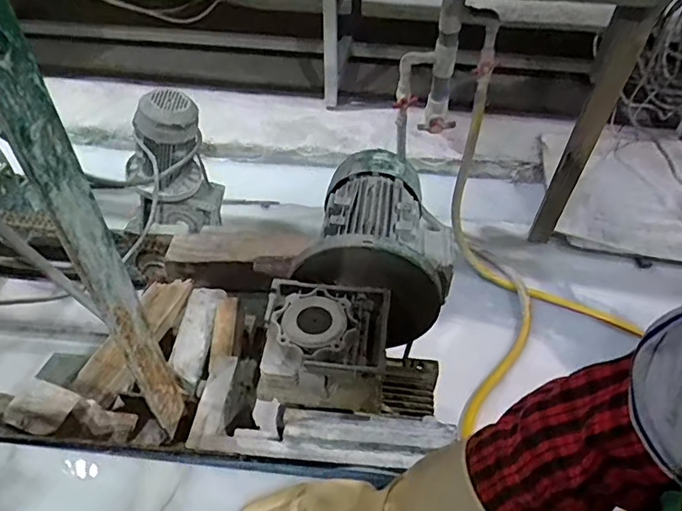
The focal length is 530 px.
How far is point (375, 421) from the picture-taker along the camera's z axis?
2.030 ft

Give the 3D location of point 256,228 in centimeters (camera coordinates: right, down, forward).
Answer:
(-31.5, -10.0, 197.1)

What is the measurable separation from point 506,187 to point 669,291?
2.248ft

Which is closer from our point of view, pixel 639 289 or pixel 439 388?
pixel 439 388

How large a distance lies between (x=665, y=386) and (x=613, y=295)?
1572mm

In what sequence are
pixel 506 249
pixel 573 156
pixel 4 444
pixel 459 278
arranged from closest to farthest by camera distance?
pixel 4 444 < pixel 573 156 < pixel 459 278 < pixel 506 249

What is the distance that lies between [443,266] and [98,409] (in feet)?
1.709

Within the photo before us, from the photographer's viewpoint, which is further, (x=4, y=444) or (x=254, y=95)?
(x=254, y=95)

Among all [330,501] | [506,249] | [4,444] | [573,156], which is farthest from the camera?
[506,249]

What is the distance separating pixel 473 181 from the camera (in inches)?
81.99

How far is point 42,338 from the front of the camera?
162.3 cm

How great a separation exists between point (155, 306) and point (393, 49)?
1788 millimetres

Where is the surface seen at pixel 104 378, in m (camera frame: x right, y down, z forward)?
(-0.370, 0.192, 0.831)

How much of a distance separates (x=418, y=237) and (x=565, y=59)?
215.3 cm

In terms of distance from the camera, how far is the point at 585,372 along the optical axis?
351 millimetres

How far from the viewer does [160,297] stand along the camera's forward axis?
3.036ft

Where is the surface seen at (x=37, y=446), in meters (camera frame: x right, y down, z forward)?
(-0.322, 0.202, 0.564)

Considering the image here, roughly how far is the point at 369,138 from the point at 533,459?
205.4 centimetres

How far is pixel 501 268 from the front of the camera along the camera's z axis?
5.860 ft

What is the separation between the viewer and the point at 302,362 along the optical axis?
0.577m

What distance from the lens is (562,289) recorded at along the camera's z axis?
5.660 feet

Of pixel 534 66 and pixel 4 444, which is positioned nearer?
pixel 4 444

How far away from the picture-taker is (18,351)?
160.4 centimetres
